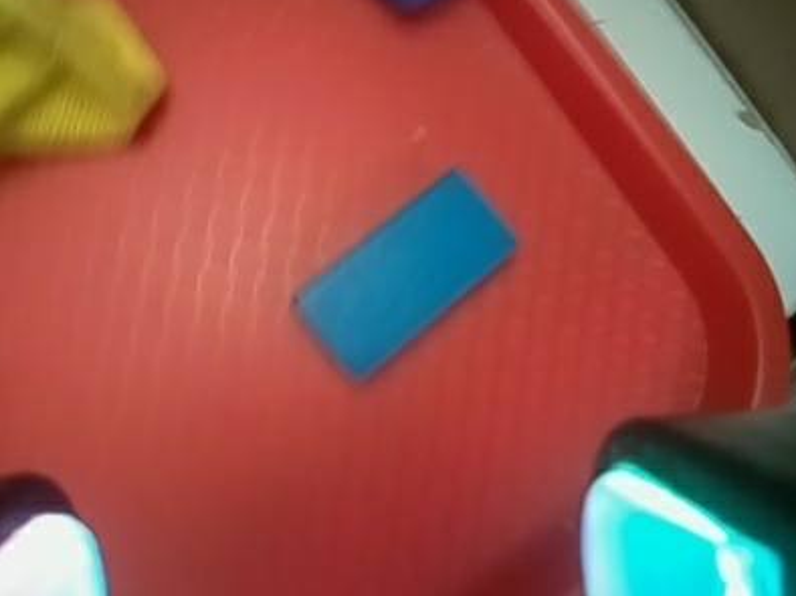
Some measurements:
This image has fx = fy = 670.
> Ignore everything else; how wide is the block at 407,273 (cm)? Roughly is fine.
3 cm
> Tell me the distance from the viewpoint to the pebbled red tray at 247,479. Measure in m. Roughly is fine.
0.19 m
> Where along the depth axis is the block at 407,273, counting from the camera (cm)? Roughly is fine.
19 cm
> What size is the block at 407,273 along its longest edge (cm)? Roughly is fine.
6 cm
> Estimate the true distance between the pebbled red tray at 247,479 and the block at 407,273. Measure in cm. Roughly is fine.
8 cm
